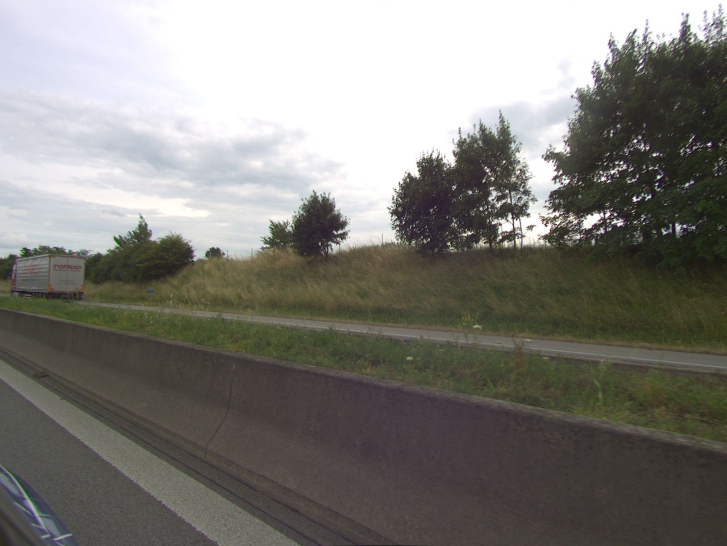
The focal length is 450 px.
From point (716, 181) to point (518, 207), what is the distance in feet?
29.1

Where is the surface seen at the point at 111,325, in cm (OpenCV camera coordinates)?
(-425, 85, 788)

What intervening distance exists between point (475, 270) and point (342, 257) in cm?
1312

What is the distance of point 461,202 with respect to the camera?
25756 mm

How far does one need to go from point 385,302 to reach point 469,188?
8002mm

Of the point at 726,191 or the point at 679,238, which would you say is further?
the point at 679,238

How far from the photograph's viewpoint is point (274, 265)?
41645 millimetres

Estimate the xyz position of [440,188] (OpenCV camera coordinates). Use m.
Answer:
(4.63, -4.89, 26.88)

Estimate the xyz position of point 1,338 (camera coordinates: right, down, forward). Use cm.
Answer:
(-826, 146, 1080)

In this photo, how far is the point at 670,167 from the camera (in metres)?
19.4

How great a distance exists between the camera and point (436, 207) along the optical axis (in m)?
27.4

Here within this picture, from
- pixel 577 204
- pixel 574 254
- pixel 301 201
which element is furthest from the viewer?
pixel 301 201

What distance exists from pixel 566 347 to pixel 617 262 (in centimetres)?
1091

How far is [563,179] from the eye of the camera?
22501mm

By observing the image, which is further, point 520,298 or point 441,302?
point 441,302

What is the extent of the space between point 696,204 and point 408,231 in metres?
15.4

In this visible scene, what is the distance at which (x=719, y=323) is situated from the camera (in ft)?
48.5

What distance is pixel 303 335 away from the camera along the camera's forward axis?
15220 mm

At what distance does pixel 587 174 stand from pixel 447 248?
887 cm

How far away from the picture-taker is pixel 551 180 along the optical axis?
74.8 feet

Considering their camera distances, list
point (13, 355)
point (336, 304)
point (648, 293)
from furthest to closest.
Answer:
point (336, 304)
point (648, 293)
point (13, 355)

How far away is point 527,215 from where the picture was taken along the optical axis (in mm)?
23339

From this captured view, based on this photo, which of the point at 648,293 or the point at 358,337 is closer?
the point at 358,337
